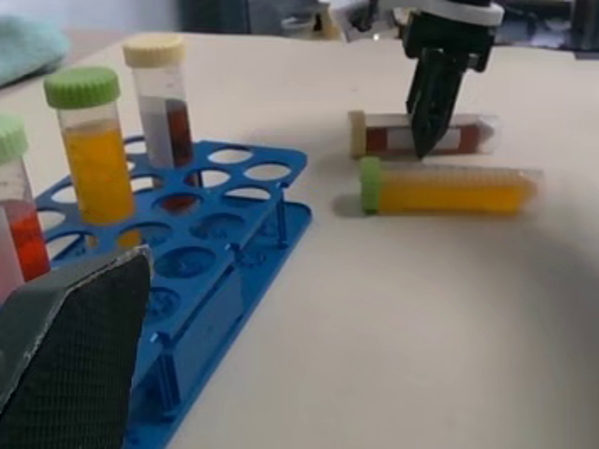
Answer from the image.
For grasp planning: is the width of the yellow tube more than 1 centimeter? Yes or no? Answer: yes
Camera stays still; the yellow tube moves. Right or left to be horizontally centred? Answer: left
